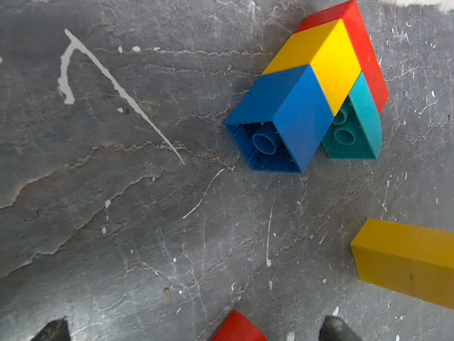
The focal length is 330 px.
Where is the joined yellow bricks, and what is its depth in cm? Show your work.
Location: (427, 266)
Opposite edges: (421, 299), (443, 231)
Apparent size = √((443 - 421)² + (299 - 231)²) = 71 px
True size ≈ 4.4 cm
Distance from the camera = focal length · true size / apparent size = 330 · 4.4 / 71 = 20.5 cm
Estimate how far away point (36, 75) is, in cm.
11.5
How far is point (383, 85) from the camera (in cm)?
20.3
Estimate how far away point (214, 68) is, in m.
0.163
